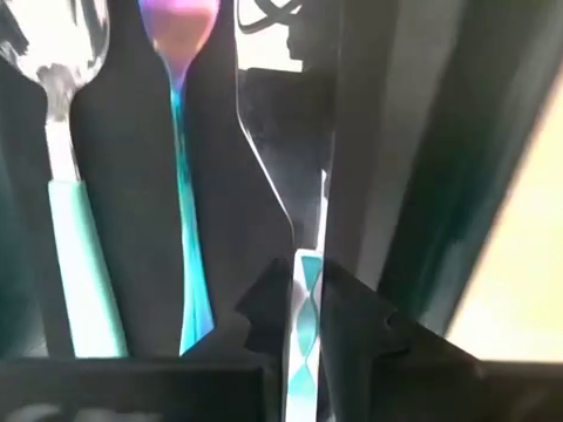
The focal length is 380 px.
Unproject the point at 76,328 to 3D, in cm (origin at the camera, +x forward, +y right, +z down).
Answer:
(13.4, -7.4, 4.3)

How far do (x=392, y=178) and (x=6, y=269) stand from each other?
0.144 m

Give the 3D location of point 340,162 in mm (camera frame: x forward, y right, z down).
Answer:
(118, 18, -15)

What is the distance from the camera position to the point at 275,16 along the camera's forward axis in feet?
0.330

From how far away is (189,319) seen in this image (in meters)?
0.140

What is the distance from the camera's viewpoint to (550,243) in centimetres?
13.0

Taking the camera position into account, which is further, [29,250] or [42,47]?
[29,250]

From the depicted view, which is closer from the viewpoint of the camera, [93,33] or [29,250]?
[93,33]

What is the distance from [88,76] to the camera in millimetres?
107

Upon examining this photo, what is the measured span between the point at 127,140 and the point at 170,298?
0.058 metres

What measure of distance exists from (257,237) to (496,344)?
0.330 feet

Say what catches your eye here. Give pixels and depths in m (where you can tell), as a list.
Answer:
- spoon (67, 176): 0.117 m
- knife (304, 317)

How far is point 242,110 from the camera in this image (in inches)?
4.26

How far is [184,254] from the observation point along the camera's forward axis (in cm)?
13.0

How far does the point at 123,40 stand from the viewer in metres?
0.103

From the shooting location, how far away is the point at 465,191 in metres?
0.122

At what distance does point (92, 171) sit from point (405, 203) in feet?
0.330

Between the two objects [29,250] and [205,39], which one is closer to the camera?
[205,39]
